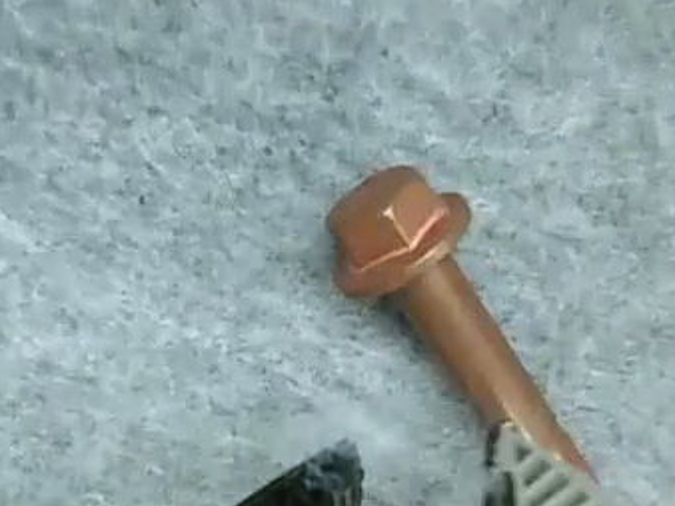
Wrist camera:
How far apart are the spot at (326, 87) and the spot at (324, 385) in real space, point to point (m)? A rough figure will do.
0.05

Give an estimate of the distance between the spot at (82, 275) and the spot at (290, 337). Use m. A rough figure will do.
0.03

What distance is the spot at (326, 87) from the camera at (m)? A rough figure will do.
0.12

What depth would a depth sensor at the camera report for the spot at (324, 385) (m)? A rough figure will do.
0.14

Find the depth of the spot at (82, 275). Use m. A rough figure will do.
0.14

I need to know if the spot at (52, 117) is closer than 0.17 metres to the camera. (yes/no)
yes

